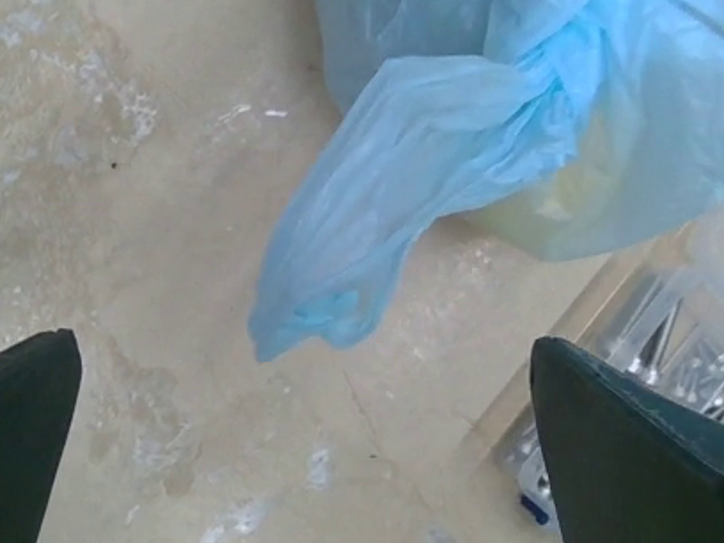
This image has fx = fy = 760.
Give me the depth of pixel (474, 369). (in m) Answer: 0.370
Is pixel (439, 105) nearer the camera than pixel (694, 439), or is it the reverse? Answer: pixel (694, 439)
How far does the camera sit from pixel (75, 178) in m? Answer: 0.310
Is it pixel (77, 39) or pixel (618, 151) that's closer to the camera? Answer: pixel (618, 151)
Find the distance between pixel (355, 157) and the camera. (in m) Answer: 0.213
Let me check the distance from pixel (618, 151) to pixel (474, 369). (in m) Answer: 0.144
